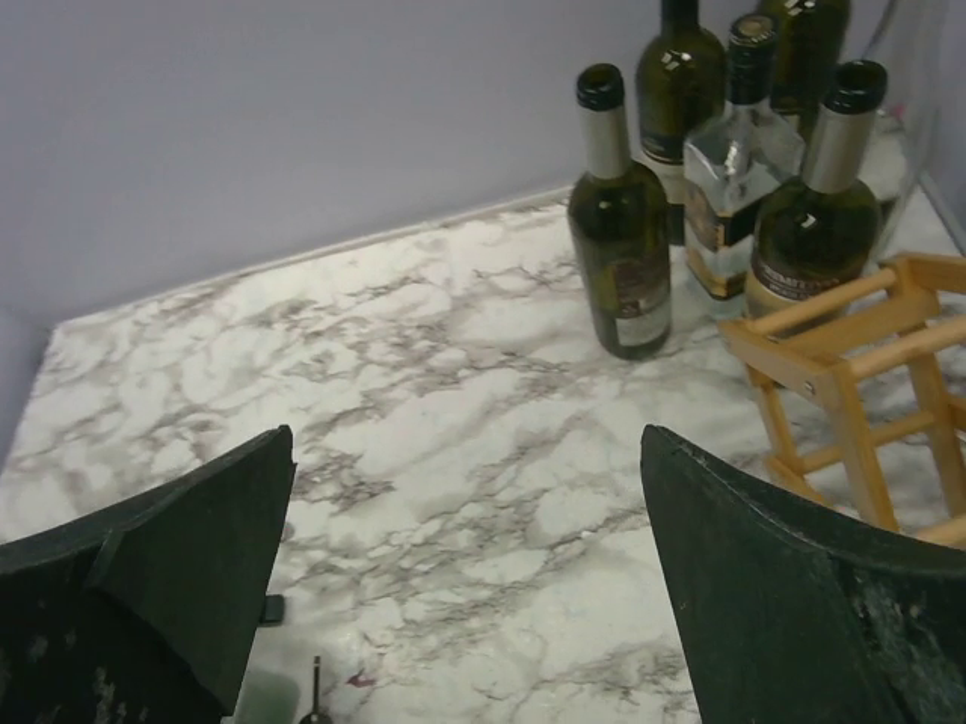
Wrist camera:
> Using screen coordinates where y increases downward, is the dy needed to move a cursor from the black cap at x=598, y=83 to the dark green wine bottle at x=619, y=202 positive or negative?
Positive
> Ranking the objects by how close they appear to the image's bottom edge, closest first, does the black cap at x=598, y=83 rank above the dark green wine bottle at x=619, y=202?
No
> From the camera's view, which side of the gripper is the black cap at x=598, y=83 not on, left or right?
Left
